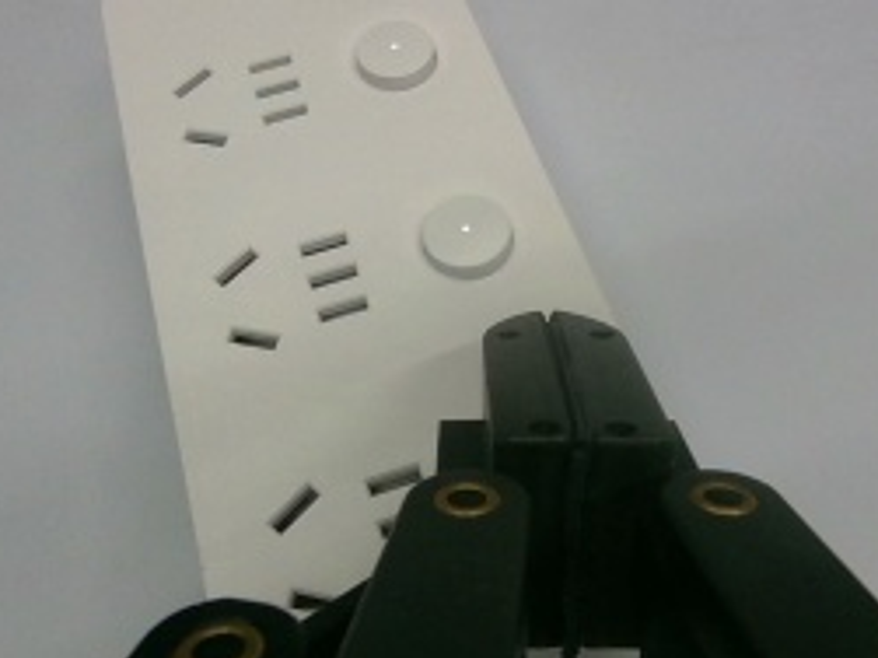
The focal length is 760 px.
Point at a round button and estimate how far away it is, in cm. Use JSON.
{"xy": [470, 232], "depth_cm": 12.6}
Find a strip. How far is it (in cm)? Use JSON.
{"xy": [278, 194], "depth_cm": 13.3}
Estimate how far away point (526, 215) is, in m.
0.129
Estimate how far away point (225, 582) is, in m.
0.105
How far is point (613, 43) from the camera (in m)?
0.189
